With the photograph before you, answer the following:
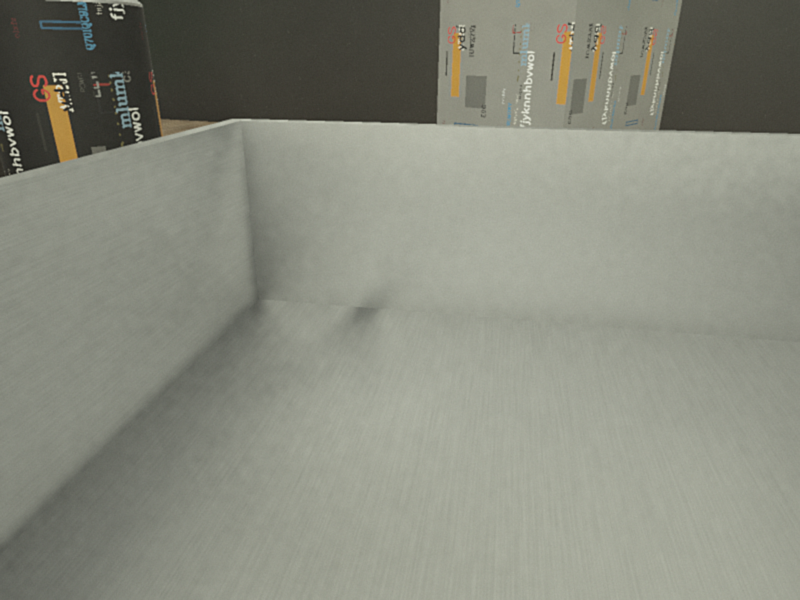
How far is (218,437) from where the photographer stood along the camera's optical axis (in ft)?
0.522

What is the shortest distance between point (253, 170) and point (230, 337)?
65mm

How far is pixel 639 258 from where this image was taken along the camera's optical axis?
21.1 cm

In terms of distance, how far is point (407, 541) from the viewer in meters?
0.126

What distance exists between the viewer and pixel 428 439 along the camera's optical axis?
0.159 meters

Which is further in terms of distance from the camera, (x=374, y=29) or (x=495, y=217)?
(x=374, y=29)

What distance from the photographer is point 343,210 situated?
224mm

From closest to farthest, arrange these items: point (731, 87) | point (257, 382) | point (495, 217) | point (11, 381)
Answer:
point (11, 381), point (257, 382), point (495, 217), point (731, 87)

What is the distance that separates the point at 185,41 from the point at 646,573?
2.905 feet

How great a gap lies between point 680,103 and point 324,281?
57.2cm

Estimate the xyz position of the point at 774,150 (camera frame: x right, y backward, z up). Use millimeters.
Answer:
(123, -189, 49)

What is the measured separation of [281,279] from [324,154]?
56 mm

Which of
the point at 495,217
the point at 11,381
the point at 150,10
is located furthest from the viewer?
the point at 150,10

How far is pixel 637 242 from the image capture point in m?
0.209

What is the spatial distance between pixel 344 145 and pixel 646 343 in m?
0.133

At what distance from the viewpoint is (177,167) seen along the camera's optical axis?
0.177 m

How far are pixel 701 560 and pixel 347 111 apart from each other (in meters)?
0.733

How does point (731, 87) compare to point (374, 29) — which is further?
point (374, 29)

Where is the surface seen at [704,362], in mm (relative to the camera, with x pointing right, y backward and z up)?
(105, -199, -22)

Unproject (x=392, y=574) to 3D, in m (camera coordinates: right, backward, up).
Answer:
(-0.002, -0.118, -0.056)

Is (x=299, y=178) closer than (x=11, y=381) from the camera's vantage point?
No

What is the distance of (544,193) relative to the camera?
0.208m

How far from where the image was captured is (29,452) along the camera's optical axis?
12.8 cm
